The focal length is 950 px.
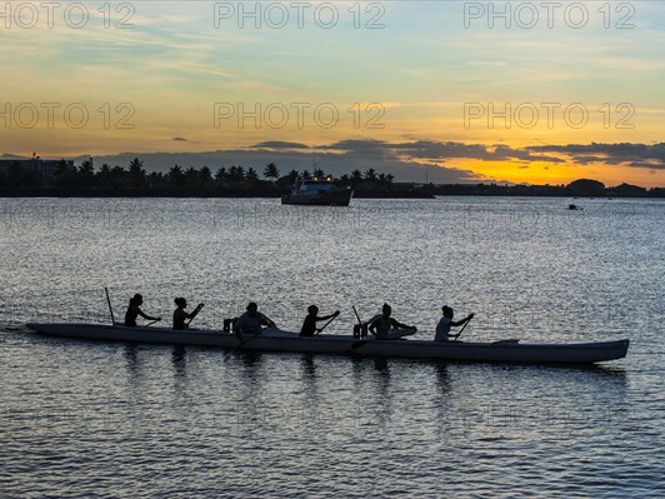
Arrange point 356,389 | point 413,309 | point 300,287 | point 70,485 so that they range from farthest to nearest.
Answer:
point 300,287
point 413,309
point 356,389
point 70,485

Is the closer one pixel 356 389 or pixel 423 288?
pixel 356 389

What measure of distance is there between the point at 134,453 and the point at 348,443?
5133mm

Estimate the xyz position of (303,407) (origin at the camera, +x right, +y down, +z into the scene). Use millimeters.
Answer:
(-829, 4448, 26753)

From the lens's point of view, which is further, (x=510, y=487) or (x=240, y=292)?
(x=240, y=292)

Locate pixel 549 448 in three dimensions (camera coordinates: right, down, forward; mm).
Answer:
(5233, 4796, 22839)

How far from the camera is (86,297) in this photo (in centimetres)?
5443

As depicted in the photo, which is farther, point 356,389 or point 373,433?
point 356,389

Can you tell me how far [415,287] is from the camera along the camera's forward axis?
64.2 m

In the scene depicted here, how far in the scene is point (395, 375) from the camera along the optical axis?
102ft

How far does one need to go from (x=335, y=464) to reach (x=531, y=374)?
38.0 feet

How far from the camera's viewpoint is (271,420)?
25210 mm

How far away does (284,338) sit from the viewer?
34.6 m

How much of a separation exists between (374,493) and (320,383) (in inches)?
409

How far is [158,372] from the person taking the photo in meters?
31.3

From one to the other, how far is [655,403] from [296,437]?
37.0 ft

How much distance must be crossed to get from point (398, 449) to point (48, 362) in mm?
15053

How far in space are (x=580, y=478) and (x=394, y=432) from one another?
5242 mm

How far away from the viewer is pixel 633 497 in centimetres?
1948

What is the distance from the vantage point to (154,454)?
2181cm

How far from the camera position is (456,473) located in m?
20.9

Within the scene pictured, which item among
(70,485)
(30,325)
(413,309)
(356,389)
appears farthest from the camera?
(413,309)

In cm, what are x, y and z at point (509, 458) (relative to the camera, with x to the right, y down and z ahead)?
(410, 484, 2194)
